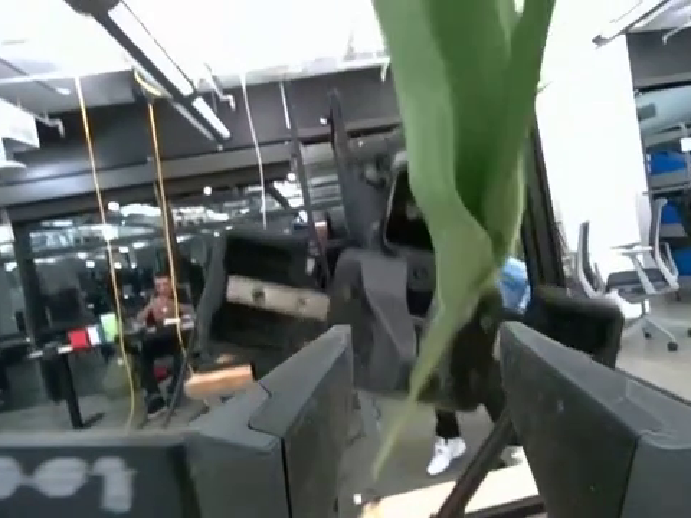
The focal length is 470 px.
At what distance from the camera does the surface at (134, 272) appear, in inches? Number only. 182
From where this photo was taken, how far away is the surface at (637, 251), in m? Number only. 3.70
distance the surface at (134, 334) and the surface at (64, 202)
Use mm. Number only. 1558
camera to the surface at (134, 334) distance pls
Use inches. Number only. 157
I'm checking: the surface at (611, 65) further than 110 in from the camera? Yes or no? Yes
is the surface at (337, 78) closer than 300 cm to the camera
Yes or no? No
